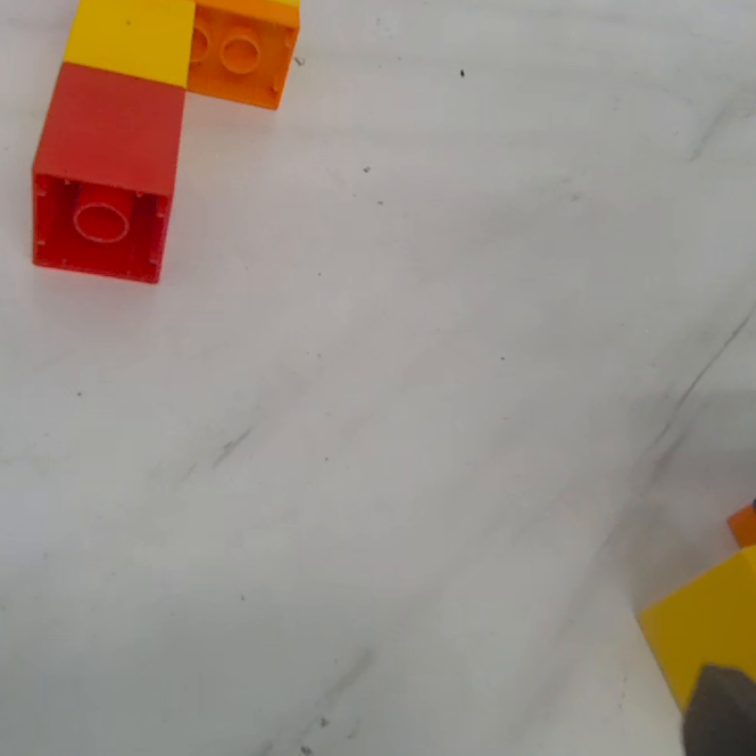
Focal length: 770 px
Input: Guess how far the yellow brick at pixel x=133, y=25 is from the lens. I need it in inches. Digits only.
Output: 8.3
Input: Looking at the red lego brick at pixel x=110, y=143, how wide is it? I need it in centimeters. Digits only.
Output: 3.1
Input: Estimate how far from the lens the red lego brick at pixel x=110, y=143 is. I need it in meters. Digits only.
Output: 0.181
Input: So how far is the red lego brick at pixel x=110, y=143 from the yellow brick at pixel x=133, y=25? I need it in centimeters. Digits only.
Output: 4.6
